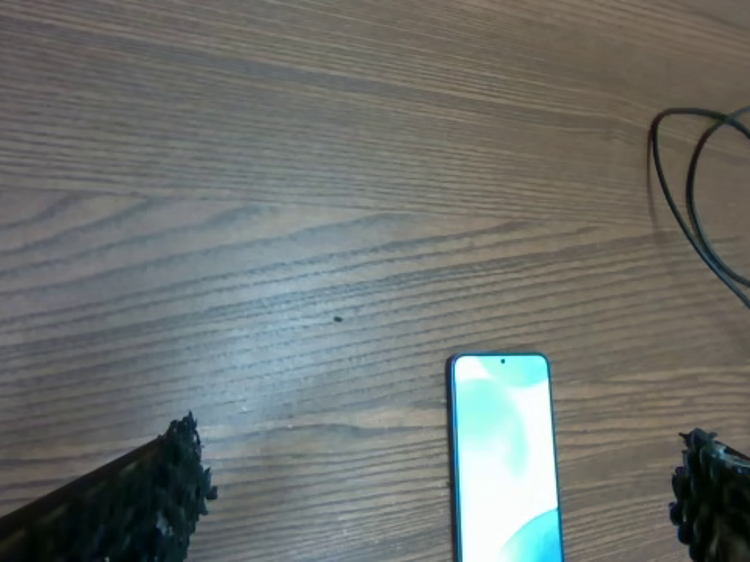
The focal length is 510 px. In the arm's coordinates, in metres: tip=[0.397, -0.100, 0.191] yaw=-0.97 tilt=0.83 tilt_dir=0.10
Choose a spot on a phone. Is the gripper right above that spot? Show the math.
Phone: pixel (503, 451)
Going straight down, the gripper lands at: (269, 429)
Error right in the image ~ 0.142 m
Error up in the image ~ -0.015 m
Image right, in the arm's axes = (cos(yaw), sin(yaw)) = (cos(-0.97), sin(-0.97)) = (0.565, -0.825)
Image up, in the arm's axes = (-sin(yaw), cos(yaw)) = (0.825, 0.565)
Move = error right * image right + error up * image up = 0.142 * (0.565, -0.825) + (-0.015) * (0.825, 0.565) = (0.068, -0.126) m
Target = tip + move = (0.397, -0.100) + (0.068, -0.126) = (0.465, -0.226) m
Length of the move = sqrt(0.068**2 + (-0.126)**2) = 0.143 m
Lined up (within 0.02 m)? 0.143 >= 0.02, so no
